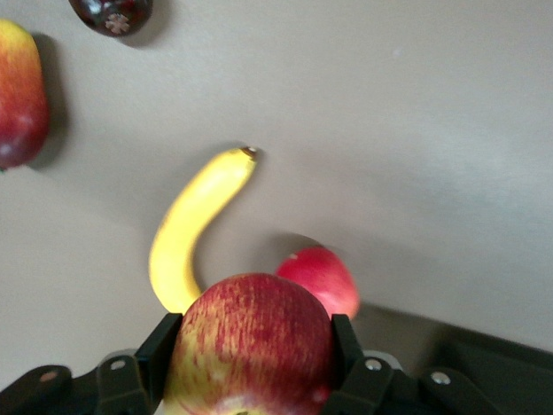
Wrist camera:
Q1. In this picture, how far from the camera is the point at 237,50?
(1) 1197mm
(2) 302mm
(3) 2381mm
(4) 602mm
A1. 2

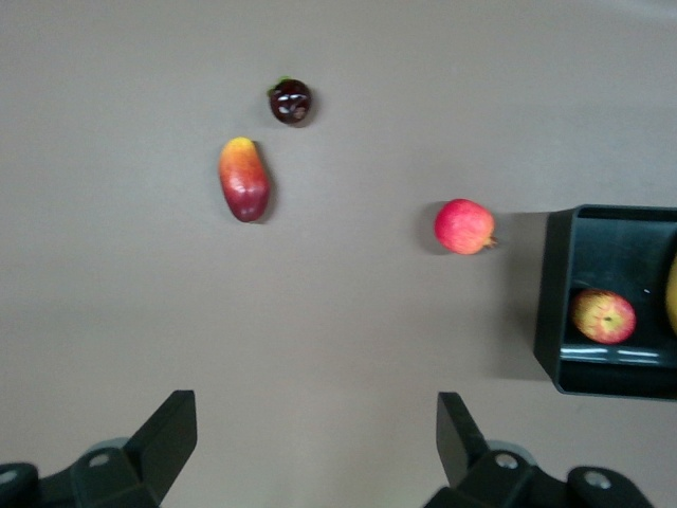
Q2. In this picture, how far from the camera is the point at 416,382?
(1) 1795mm
(2) 1073mm
(3) 641mm
A2. 3

